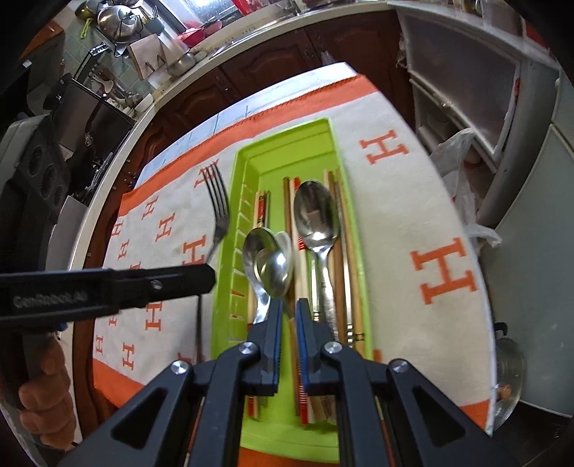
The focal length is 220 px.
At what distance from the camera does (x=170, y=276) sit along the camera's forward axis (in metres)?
0.10

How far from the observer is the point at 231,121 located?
1.324 feet

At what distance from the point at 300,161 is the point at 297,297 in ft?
0.53

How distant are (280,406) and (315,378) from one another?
12.4 cm

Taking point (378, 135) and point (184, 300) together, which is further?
point (184, 300)

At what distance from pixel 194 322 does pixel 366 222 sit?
21.0cm

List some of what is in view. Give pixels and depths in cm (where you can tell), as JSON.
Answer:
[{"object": "fork", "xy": [217, 200]}, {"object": "cloth", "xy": [412, 200], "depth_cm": 17.1}, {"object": "lime green utensil tray", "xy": [310, 157], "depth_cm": 24.5}]

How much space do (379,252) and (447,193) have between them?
0.285ft

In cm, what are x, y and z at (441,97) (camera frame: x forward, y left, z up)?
(44.1, -48.6, 47.6)

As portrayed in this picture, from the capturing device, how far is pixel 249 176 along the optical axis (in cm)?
24.9

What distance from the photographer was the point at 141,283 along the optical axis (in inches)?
3.28

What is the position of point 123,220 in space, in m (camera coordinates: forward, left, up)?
(0.453, 0.428, 0.070)

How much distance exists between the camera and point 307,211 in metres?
0.19

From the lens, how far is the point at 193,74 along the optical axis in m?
0.62

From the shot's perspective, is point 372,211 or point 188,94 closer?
point 372,211

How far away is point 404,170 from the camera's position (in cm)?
18.6

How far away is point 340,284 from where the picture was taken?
6.72 inches

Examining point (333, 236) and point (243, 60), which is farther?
point (243, 60)
